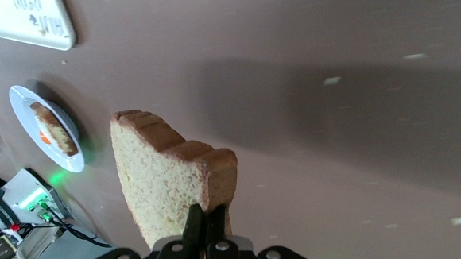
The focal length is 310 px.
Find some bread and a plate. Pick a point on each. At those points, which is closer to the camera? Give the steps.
Bread: at (52, 129), depth ≈ 54.9 cm
Plate: at (22, 97), depth ≈ 60.6 cm
Comparison: 54.9 < 60.6
Closer to the camera: bread
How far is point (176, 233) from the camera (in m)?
0.19
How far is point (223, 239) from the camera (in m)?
0.12
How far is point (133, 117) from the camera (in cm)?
21.9
